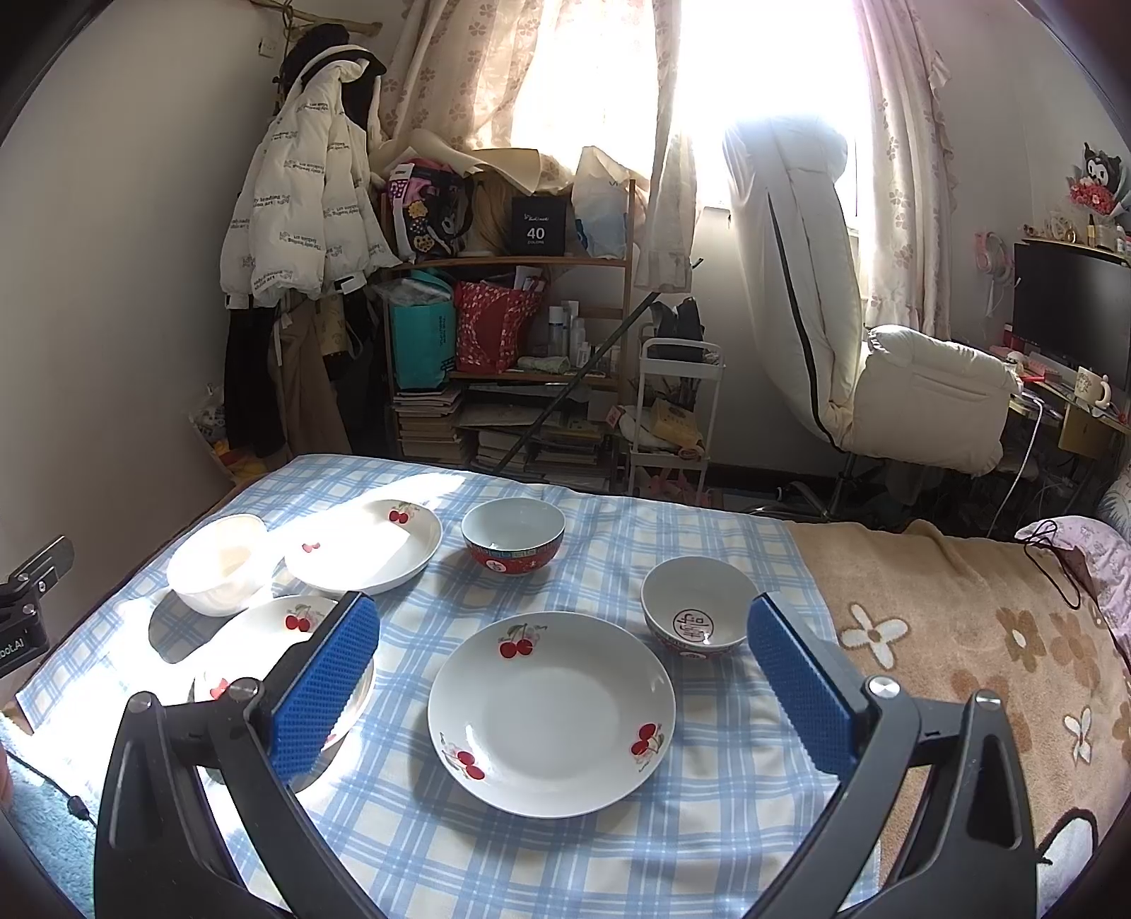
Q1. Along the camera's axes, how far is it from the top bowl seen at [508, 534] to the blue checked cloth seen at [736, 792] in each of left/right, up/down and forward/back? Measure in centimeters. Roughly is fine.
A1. 19 to the right; 16 down; 26 back

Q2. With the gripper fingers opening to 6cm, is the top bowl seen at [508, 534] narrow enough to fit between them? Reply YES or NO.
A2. NO.

